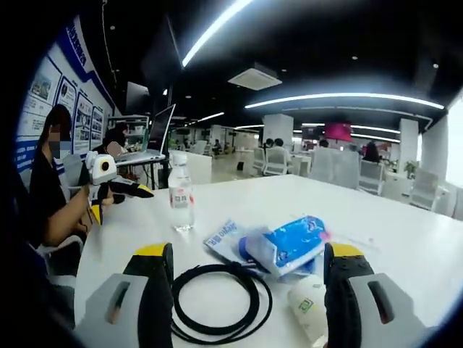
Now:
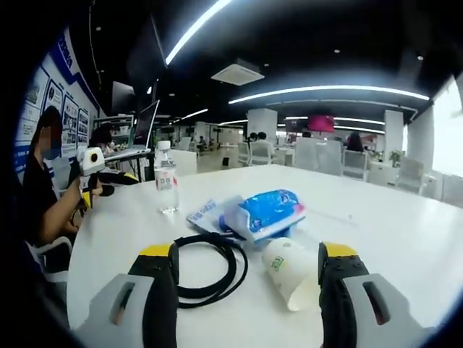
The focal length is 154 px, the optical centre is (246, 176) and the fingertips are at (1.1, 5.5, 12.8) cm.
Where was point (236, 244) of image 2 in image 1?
[259, 276]
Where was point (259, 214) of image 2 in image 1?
[285, 246]
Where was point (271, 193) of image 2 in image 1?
[298, 221]
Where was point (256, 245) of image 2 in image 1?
[281, 278]
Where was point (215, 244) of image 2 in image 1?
[235, 274]
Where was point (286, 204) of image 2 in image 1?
[313, 232]
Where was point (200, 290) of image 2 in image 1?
[220, 329]
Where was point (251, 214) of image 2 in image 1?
[278, 248]
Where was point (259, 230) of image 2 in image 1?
[285, 265]
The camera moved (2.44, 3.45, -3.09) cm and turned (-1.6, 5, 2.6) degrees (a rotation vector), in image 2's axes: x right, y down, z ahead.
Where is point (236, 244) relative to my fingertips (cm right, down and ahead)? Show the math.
Same point in image 1: (259, 276)
Lens distortion: too large to triangulate
Depth by eye ≈ 23.6 cm
Right of the camera ≈ -1.6 cm
Down from the camera ≈ 11.2 cm
Offset = (right, down, depth) - fingertips = (-1.6, 11.2, 23.6) - (1.1, 5.5, 12.8) = (-2.7, 5.7, 10.8) cm
If I closed now, would that point be between the fingertips? no
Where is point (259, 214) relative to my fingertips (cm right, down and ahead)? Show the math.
Same point in image 1: (285, 246)
Lens distortion: too large to triangulate
Depth by eye ≈ 24.2 cm
Right of the camera = (x - centre x) × depth / focal length = (259 - 246) × 24.2 / 154 = 2.0 cm
Down from the camera = (y - centre y) × depth / focal length = (214 - 176) × 24.2 / 154 = 6.0 cm
Offset = (right, down, depth) - fingertips = (2.0, 6.0, 24.2) - (1.1, 5.5, 12.8) = (0.9, 0.5, 11.4) cm
If I closed now, would that point be between the fingertips? no
